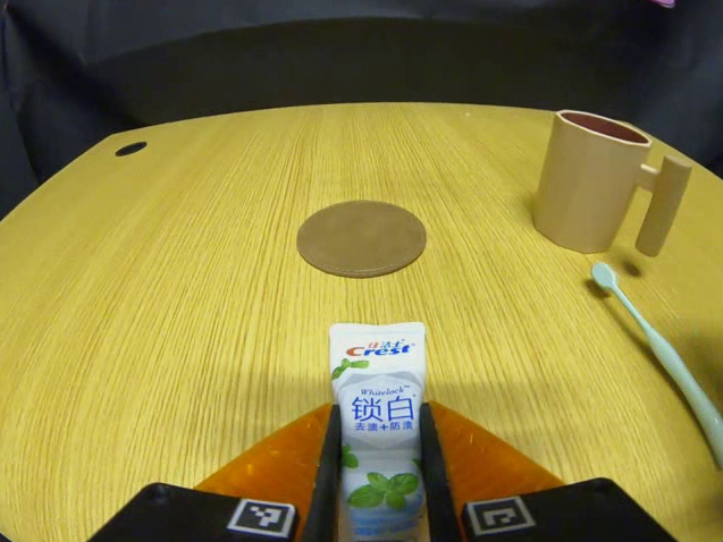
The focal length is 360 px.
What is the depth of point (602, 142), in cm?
18.0
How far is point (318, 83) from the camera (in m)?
0.500
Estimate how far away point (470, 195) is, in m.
0.300
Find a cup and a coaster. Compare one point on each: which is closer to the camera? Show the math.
Cup: at (589, 181), depth ≈ 20.2 cm
Coaster: at (361, 238), depth ≈ 24.6 cm
Comparison: 20.2 < 24.6
Closer to the camera: cup
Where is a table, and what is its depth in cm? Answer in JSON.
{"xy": [115, 323], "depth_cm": 17.6}
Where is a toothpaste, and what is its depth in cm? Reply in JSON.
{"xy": [378, 415], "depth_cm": 12.9}
